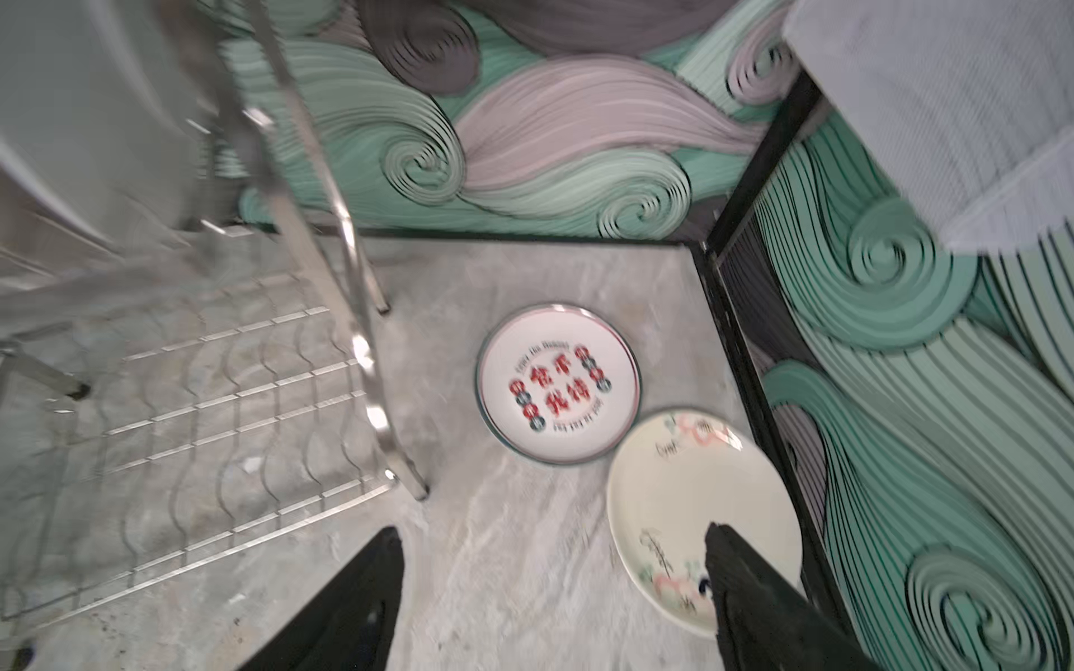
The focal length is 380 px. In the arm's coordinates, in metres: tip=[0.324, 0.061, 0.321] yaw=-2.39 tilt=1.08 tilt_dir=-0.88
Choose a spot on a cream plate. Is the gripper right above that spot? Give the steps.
Cream plate: pixel (669, 494)
Where the gripper would land: (510, 595)
Offset right in the image ≈ 0.165 m
Offset up in the image ≈ 0.084 m
Image right, in the arm's axes = (cos(yaw), sin(yaw)) = (cos(-2.39), sin(-2.39)) = (-0.731, -0.683)
Image up, in the arm's axes = (-sin(yaw), cos(yaw)) = (0.683, -0.731)
Move = offset right × image right + offset up × image up = 0.165 × (-0.731, -0.683) + 0.084 × (0.683, -0.731) = (-0.063, -0.174) m
Target = tip + move = (0.324, 0.061) + (-0.063, -0.174) = (0.261, -0.113) m
Length of the move = √((-0.063)² + (-0.174)²) = 0.185 m
Lined up (within 0.02 m)? 0.185 ≥ 0.02, so no
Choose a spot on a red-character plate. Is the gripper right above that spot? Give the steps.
Red-character plate: pixel (558, 383)
Where the gripper would land: (510, 595)
Offset right in the image ≈ 0.048 m
Offset up in the image ≈ 0.202 m
Image right, in the arm's axes = (cos(yaw), sin(yaw)) = (cos(-2.39), sin(-2.39)) = (-0.731, -0.683)
Image up, in the arm's axes = (-sin(yaw), cos(yaw)) = (0.683, -0.731)
Move = offset right × image right + offset up × image up = 0.048 × (-0.731, -0.683) + 0.202 × (0.683, -0.731) = (0.103, -0.180) m
Target = tip + move = (0.324, 0.061) + (0.103, -0.180) = (0.427, -0.119) m
Length of the move = √(0.103² + (-0.180)²) = 0.207 m
Lined up (within 0.02 m)? 0.207 ≥ 0.02, so no
